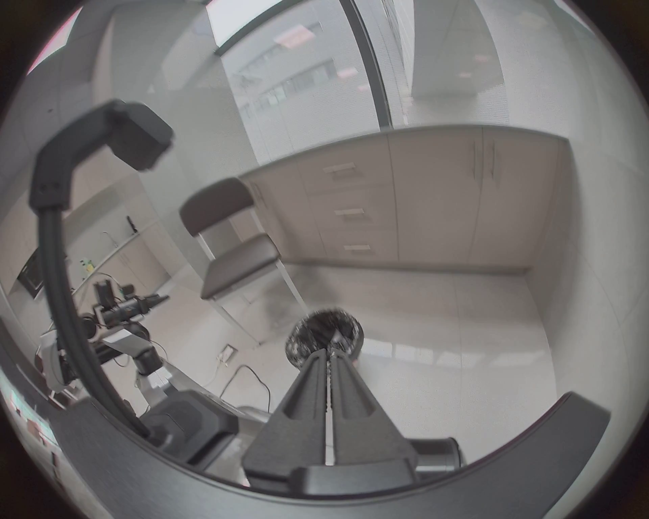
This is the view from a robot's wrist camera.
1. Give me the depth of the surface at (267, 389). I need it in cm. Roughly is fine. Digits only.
67
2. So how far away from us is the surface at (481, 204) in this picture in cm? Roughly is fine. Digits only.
56
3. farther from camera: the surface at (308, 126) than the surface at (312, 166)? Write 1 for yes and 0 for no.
1
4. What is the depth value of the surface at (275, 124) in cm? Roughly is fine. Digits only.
123
